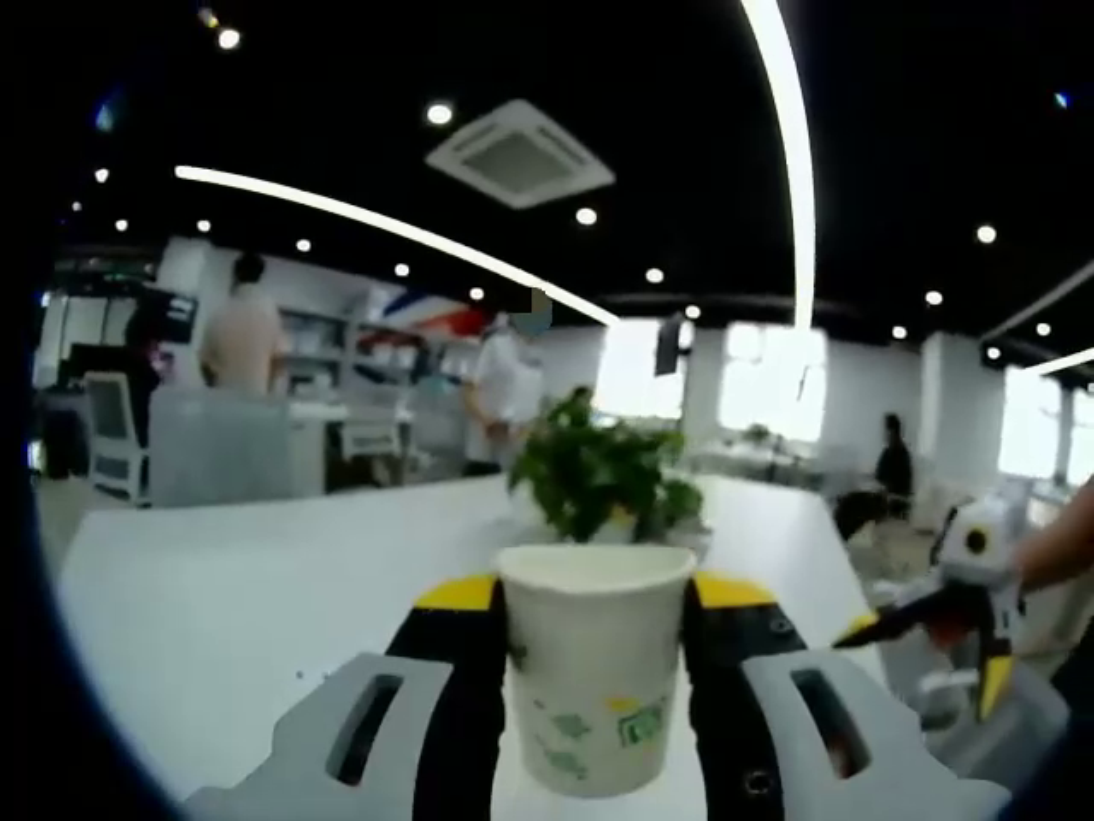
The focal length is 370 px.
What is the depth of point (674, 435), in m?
0.707
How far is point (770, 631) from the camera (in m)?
0.065
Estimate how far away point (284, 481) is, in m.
0.668
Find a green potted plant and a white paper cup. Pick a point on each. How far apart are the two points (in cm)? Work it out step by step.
Green potted plant: at (590, 474), depth ≈ 59.2 cm
White paper cup: at (594, 611), depth ≈ 7.8 cm
Offset across the image ≈ 4.4 cm
Depth offset = 59.2 - 7.8 = 51.4 cm
Total distance = √(offset across the image² + depth offset²) = √(4.4² + 51.4²) = 51.6 cm
